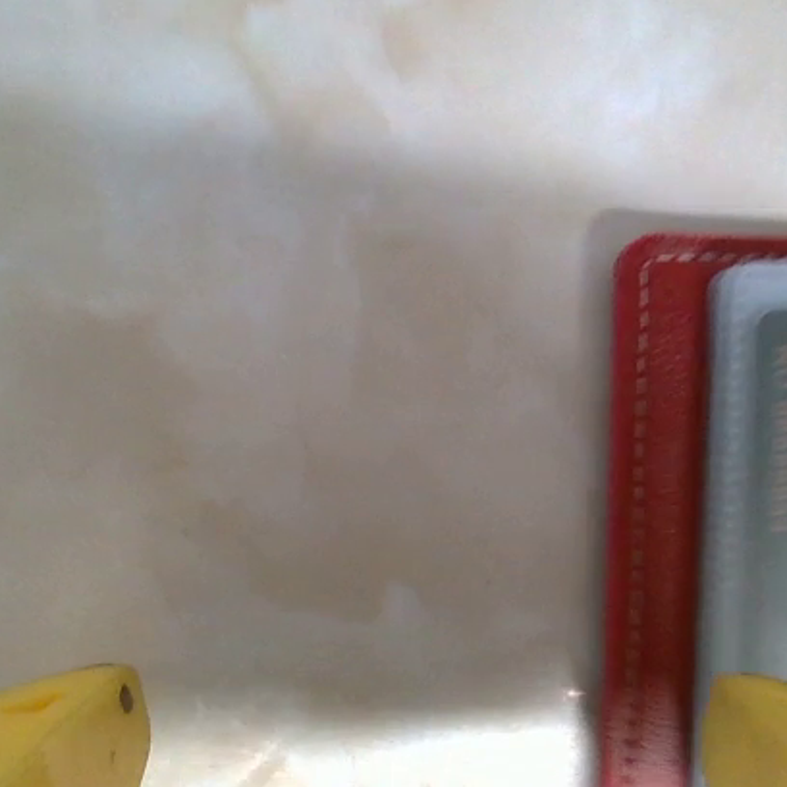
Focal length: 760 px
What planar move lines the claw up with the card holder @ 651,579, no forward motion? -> right 3.2 centimetres; up 0.5 centimetres
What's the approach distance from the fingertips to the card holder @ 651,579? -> 2.0 centimetres
